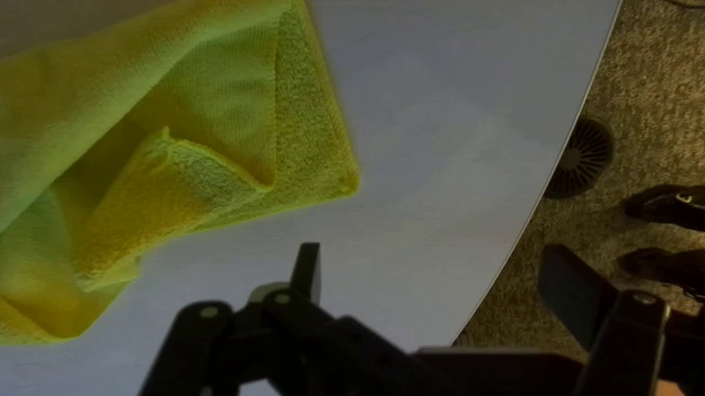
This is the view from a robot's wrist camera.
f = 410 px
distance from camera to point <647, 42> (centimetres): 91.6
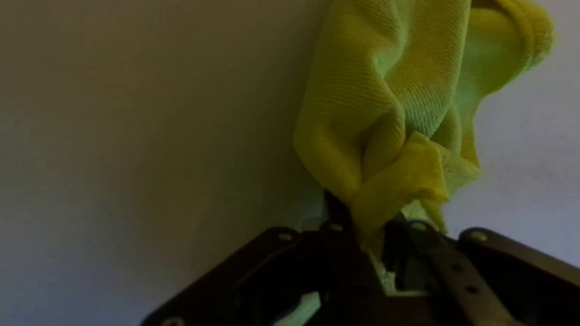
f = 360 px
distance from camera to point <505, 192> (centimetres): 29.1
